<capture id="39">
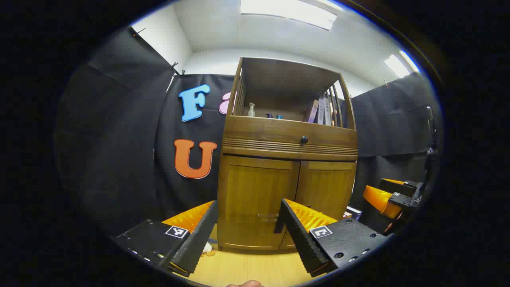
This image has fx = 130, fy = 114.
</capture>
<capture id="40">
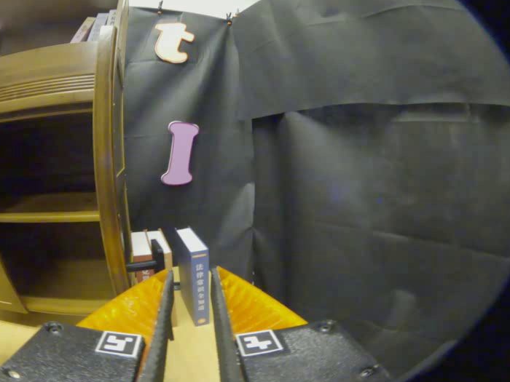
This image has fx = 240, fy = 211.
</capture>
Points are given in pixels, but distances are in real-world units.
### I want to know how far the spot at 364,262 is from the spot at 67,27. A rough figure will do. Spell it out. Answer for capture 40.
Fifty-five inches

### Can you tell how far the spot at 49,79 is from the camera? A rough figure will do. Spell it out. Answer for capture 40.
Nine inches

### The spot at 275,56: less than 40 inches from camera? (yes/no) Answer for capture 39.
No

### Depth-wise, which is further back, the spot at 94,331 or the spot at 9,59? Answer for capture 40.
The spot at 9,59

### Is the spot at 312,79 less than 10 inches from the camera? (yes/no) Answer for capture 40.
No

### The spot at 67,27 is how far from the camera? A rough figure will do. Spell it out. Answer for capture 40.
Seventeen inches

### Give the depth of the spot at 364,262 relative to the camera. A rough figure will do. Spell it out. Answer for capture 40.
Twenty-six inches

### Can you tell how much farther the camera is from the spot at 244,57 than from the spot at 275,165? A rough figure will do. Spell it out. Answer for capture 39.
Five inches

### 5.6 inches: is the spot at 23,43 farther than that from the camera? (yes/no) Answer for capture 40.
Yes

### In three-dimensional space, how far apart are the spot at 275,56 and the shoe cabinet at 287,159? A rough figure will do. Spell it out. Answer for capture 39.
Sixty-six inches

